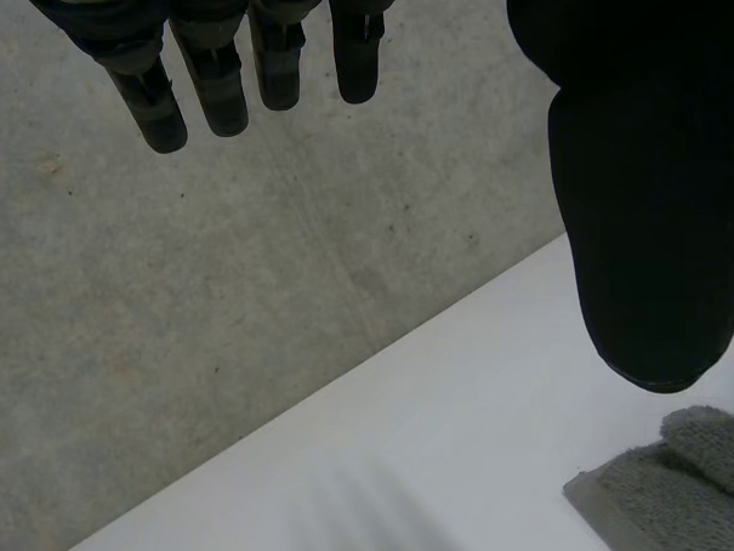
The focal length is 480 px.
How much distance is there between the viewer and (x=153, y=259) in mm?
600

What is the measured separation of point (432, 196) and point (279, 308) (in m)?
0.283

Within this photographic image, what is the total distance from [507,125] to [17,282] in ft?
2.319

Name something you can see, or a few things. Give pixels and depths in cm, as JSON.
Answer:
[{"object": "towel", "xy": [678, 487], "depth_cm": 25.6}]

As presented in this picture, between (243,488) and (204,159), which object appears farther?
(204,159)

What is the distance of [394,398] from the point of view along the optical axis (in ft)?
1.784

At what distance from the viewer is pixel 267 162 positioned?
640 millimetres

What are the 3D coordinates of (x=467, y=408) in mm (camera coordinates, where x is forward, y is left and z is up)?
(456, -97, -129)

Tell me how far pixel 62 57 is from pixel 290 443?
1.713 feet

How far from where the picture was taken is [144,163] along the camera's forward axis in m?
0.591

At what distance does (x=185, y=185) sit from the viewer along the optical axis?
0.608m

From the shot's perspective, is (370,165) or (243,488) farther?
(370,165)

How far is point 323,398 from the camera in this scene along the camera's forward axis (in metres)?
0.641

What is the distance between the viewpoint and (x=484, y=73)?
74.0 centimetres

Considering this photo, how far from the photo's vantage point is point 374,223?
69.4cm

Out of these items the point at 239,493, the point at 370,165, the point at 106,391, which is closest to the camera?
the point at 239,493

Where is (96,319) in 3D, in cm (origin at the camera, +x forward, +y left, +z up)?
(58.2, 33.0, -5.4)

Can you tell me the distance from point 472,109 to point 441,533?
61.0 cm
